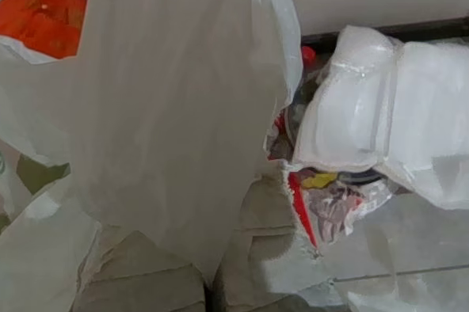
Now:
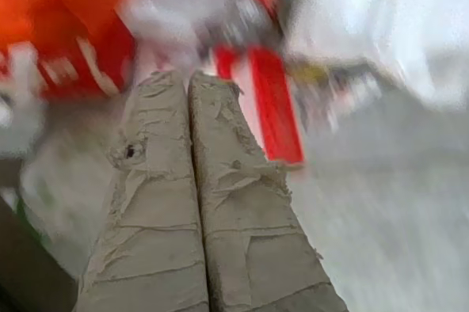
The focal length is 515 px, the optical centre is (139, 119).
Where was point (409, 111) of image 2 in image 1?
[426, 219]
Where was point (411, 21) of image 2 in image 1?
[413, 130]
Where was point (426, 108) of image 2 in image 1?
[443, 215]
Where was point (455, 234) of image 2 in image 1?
out of view
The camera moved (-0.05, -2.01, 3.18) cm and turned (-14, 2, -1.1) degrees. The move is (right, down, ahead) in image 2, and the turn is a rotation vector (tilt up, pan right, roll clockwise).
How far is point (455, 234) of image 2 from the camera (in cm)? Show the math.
Same point in image 1: out of view, so can't triangulate
Depth by eye ≈ 71.4 cm
